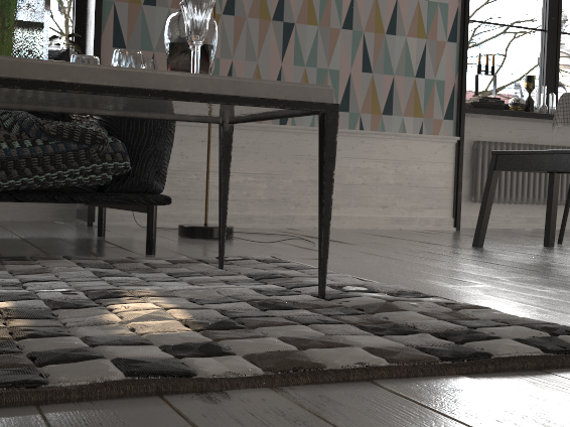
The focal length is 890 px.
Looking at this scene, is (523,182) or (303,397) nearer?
(303,397)

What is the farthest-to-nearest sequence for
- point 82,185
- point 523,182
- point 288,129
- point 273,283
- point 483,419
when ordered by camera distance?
1. point 523,182
2. point 288,129
3. point 82,185
4. point 273,283
5. point 483,419

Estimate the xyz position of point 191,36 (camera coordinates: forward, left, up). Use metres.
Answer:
(2.22, 0.23, 0.44)

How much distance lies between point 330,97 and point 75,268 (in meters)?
0.93

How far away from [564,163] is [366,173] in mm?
1846

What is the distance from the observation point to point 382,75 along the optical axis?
5410mm

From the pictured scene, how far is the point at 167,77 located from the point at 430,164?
389 centimetres

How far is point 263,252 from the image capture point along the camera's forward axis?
348 centimetres

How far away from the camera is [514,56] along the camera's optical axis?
43365mm

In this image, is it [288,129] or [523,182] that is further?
[523,182]

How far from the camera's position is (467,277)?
2.82 metres

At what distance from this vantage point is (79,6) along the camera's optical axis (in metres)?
4.87

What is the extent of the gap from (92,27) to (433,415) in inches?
157

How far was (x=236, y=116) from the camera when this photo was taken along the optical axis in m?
2.44

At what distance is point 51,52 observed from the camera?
365 centimetres

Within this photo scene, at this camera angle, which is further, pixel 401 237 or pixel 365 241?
pixel 401 237

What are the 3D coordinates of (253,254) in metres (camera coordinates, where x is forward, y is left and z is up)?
(3.37, 0.12, -0.15)

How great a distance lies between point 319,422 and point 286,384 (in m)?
0.19

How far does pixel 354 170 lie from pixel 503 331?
3775mm

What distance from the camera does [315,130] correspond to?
17.1ft

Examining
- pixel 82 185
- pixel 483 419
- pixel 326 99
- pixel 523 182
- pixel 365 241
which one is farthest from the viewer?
pixel 523 182

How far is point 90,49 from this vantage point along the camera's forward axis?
476 cm

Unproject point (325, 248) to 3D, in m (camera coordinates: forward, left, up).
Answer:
(2.03, -0.09, -0.08)
